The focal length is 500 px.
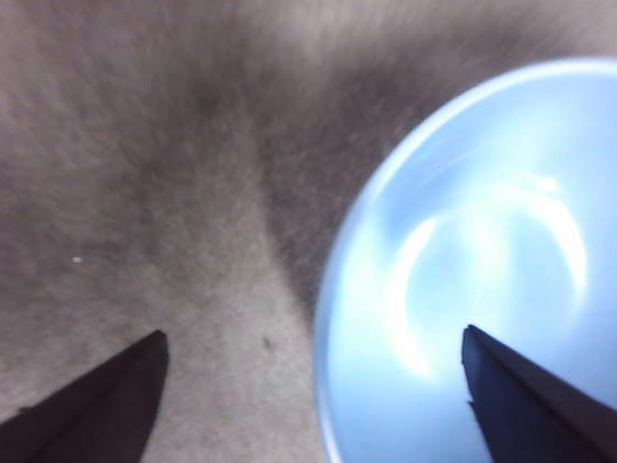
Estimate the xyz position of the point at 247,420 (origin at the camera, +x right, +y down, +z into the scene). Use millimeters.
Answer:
(-20, 62, 164)

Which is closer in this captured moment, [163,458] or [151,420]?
[151,420]

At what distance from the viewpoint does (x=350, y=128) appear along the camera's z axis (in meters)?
0.16

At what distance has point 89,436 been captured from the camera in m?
0.09

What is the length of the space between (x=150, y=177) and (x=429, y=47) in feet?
0.33

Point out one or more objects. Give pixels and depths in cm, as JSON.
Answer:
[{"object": "bowl", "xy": [505, 244], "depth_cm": 16.4}]

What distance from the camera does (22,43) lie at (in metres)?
0.15

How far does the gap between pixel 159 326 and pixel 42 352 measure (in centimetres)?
3.4

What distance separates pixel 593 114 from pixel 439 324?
7.7 cm

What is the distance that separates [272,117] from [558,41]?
103mm

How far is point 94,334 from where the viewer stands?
0.15 m

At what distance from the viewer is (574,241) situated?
164 mm

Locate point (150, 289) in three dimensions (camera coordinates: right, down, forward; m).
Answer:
(-0.049, 0.018, 0.156)

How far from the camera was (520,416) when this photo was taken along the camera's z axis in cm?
9.2

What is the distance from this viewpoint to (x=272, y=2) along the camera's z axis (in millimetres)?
157

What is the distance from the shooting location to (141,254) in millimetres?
155

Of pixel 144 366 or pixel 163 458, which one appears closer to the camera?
pixel 144 366
